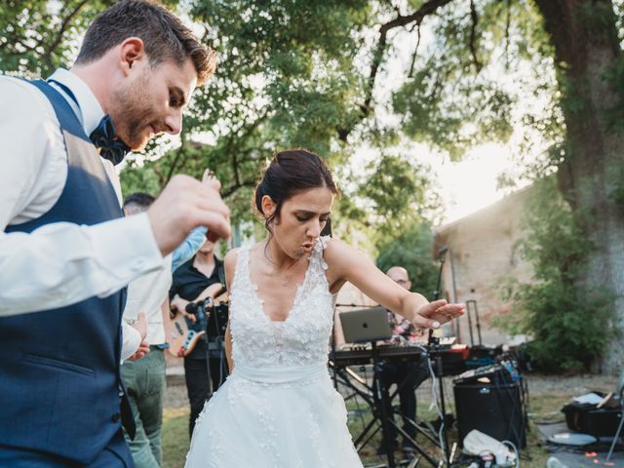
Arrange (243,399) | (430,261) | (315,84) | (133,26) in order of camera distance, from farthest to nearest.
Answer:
(430,261)
(315,84)
(243,399)
(133,26)

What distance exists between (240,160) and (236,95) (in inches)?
108

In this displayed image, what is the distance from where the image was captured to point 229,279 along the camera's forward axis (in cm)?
353

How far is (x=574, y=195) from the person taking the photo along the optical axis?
12.6 metres

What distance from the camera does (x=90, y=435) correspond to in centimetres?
129

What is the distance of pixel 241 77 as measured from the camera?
10.0 meters

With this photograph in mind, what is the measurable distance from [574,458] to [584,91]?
8.36 m

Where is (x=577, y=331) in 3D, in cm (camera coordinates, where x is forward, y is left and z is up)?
(1223, -551, -201)

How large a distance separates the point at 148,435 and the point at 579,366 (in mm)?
10768

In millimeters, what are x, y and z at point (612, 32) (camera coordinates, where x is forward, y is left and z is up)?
(11891, -6070, 4063)

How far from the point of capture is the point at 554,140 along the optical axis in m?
12.4

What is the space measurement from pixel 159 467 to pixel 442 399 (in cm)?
342

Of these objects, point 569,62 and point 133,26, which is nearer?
point 133,26

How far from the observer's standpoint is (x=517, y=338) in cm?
1862

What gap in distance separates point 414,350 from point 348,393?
6.05 metres

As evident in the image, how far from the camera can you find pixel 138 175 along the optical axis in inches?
559

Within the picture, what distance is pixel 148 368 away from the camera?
3.96 metres

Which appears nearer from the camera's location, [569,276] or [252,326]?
[252,326]

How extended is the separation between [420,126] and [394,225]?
7.91ft

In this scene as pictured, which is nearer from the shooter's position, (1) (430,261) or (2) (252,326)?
(2) (252,326)

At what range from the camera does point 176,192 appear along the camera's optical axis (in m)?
1.04

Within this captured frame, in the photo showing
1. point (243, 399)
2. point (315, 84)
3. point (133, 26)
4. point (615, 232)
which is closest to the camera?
point (133, 26)

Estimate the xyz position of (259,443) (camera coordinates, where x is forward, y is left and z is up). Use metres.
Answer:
(2.79, 0.25, -0.99)
